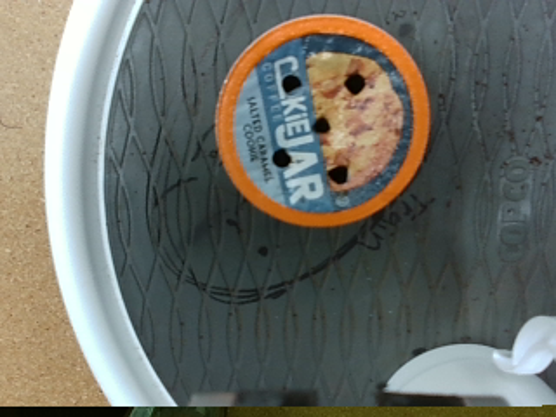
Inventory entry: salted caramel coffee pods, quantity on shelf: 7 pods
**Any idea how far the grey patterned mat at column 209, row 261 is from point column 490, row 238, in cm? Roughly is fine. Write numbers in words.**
Ten centimetres.

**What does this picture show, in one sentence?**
A round, orange-rimmed coffee pod with holes in its printed lid sits on a dark grey, patterned round surface with a white rim, with part of a white object near the bottom right corner.

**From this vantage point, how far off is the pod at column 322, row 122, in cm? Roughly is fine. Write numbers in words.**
Thirteen centimetres.

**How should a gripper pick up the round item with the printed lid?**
Grip it gently by opposite sides of its rim, so it isn't crushed and nothing spills from the holes in its lid.

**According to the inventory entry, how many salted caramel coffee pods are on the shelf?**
The entry lists 7 pods on the shelf.

